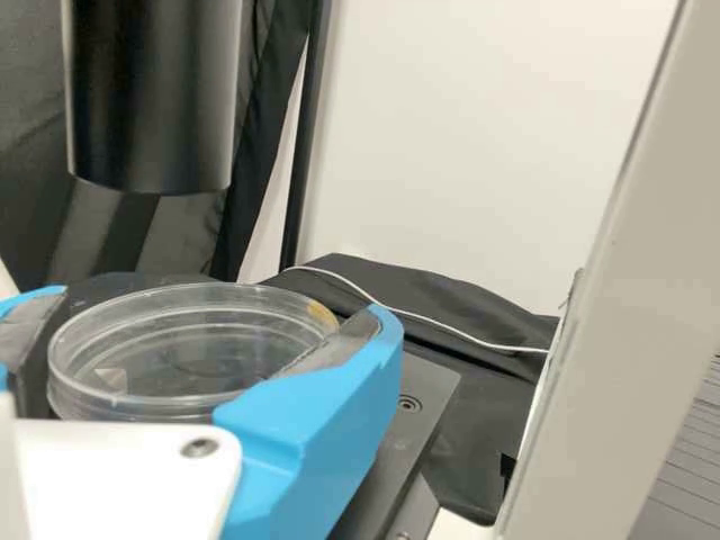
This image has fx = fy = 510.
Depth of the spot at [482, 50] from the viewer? It's 33.7 in away.
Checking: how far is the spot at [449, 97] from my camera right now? The camera is 35.5 in from the spot at [449, 97].
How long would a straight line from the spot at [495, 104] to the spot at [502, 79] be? approx 1.6 in
